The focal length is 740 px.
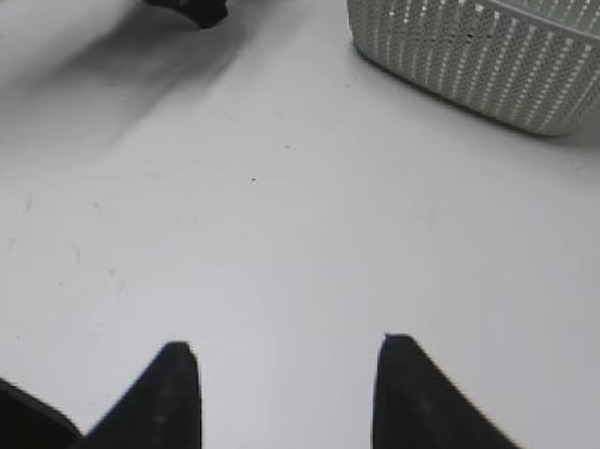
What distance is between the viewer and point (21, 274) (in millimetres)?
396

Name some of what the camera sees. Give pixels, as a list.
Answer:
- basket (516, 2)

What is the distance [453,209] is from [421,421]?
1.198ft

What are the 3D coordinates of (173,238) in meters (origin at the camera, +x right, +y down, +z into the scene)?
(-0.072, 0.008, 0.417)

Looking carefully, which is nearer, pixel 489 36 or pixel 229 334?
pixel 229 334

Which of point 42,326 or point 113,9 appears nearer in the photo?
point 42,326

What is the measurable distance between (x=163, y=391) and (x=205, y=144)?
0.377 meters

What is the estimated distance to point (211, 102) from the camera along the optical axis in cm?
48.8

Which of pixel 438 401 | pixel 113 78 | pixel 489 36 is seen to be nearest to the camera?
pixel 438 401

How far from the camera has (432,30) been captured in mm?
468

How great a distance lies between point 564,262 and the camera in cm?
42.6

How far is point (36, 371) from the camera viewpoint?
0.362 metres

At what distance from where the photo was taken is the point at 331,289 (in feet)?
1.321

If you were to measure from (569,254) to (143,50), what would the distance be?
1.019 ft

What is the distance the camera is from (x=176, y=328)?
0.381 m

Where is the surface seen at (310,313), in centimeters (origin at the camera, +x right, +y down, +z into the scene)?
(0.6, 4.7, 39.2)

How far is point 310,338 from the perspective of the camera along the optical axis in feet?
1.254

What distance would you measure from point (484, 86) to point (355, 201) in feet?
0.385
